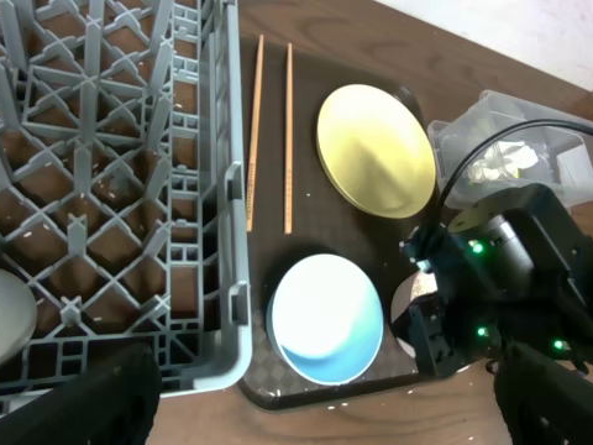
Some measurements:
Determine the left-right offset of the grey dish rack at x=85, y=125 from the fingertips.
left 0.194 m
how far ahead of the gripper tips is the light blue bowl at x=324, y=326 along its axis
0.255 m
